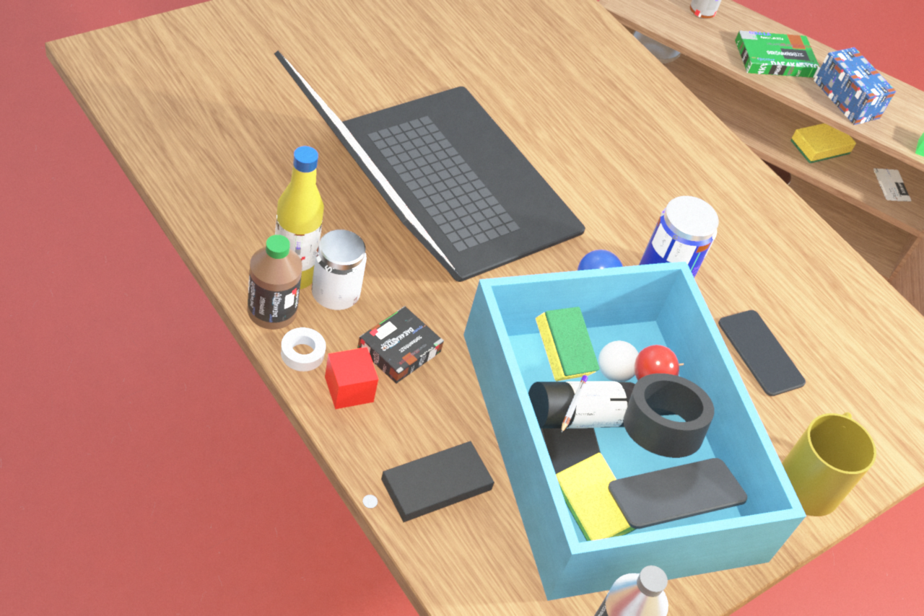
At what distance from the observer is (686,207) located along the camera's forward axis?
66.45 inches

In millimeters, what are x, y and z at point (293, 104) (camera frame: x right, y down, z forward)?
(-265, -321, 1888)

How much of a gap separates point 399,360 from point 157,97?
2.002 ft

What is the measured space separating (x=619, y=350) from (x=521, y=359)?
0.135m

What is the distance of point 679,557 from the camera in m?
1.425

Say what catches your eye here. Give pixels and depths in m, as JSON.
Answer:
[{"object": "phone", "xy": [761, 353], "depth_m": 1.723}]

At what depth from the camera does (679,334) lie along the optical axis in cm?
166.5

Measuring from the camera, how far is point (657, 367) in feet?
5.119

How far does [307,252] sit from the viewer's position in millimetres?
1601

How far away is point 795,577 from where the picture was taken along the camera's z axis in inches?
96.04

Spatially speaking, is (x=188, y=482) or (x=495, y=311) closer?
(x=495, y=311)

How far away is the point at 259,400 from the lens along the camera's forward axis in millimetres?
2479

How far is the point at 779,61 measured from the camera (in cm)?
227.8

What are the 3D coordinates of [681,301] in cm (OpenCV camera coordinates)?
(30.2, -0.9, 165.0)

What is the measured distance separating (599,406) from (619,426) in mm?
55

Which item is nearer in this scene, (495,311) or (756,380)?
(495,311)

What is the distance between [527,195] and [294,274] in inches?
17.64

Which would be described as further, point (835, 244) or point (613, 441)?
point (835, 244)
